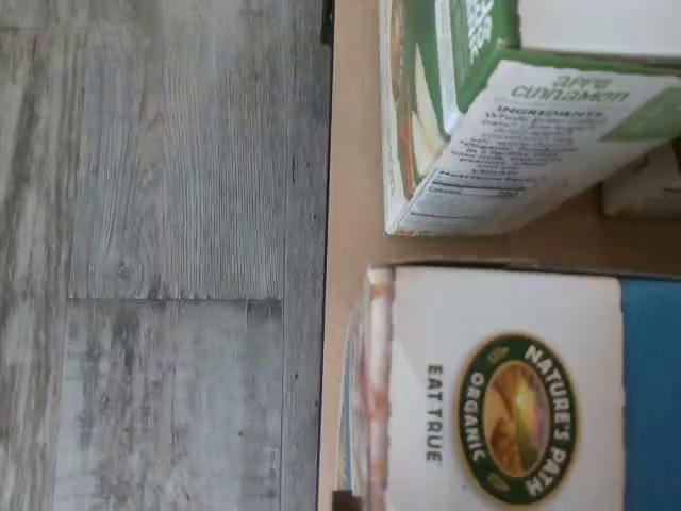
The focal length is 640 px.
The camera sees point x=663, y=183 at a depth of 26.9 centimetres.
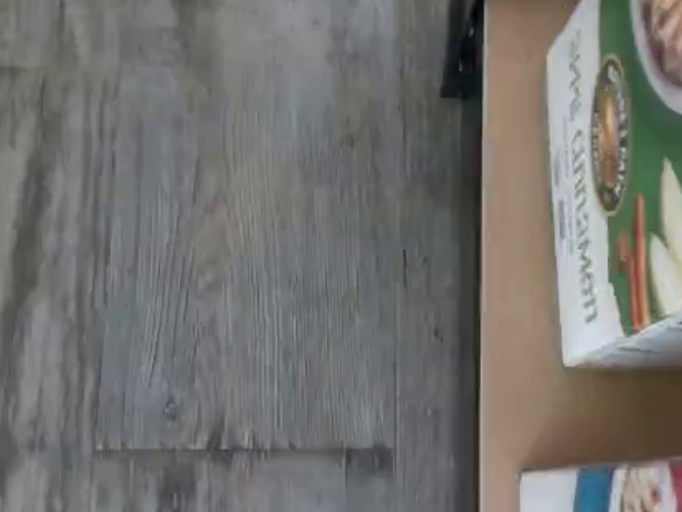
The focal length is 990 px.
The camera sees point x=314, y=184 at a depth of 47.4 centimetres.
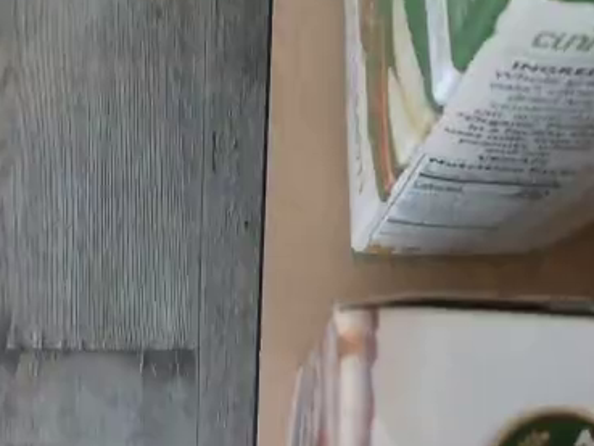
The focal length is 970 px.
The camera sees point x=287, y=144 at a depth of 33.3 centimetres.
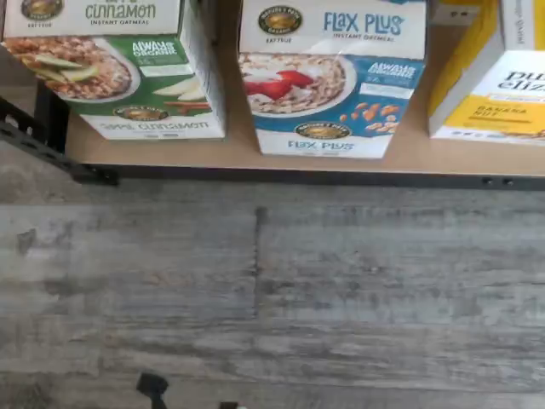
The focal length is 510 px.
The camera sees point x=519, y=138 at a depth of 50.1 centimetres.
